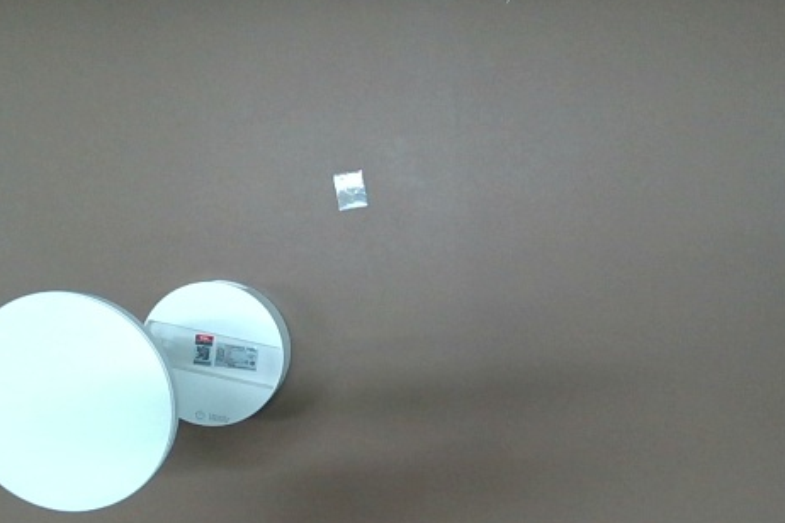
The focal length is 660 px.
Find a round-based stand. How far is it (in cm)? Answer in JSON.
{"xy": [220, 333], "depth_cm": 52.5}
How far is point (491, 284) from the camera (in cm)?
54.7
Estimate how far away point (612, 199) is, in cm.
53.6
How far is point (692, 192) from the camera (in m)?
0.534
